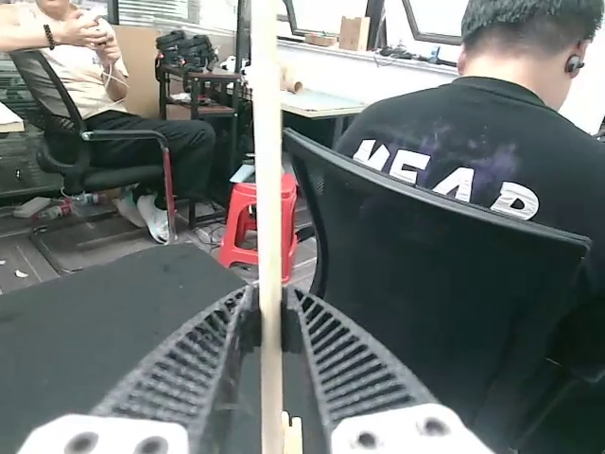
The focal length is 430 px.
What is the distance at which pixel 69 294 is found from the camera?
52.2 cm

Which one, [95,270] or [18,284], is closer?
[95,270]

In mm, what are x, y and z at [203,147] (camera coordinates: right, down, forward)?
(-387, -304, 1779)

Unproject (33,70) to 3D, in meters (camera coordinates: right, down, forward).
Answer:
(-0.864, -0.492, 1.410)

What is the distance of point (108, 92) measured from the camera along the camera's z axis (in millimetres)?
1610

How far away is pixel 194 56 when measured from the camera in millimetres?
1814

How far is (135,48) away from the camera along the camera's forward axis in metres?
1.901

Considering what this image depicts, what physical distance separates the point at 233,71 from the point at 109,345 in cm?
172.3

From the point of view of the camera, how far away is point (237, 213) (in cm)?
162.2

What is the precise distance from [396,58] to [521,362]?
1.844 metres

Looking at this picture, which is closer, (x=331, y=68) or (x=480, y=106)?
(x=480, y=106)

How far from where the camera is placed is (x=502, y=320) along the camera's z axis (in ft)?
1.550

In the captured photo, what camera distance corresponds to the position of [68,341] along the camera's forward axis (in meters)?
0.457

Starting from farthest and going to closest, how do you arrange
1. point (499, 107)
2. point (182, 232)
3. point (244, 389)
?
point (182, 232)
point (499, 107)
point (244, 389)

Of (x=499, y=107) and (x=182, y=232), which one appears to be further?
(x=182, y=232)

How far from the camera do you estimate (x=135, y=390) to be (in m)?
0.084

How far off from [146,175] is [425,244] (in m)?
1.417

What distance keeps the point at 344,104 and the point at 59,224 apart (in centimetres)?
138.4

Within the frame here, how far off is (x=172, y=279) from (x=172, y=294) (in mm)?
32

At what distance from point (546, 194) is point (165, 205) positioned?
158.9 centimetres

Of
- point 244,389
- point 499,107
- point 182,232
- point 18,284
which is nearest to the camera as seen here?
point 244,389

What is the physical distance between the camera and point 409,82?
204.0 centimetres

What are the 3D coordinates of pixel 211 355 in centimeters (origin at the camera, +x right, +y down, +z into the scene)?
(-1.9, 3.0, 9.5)
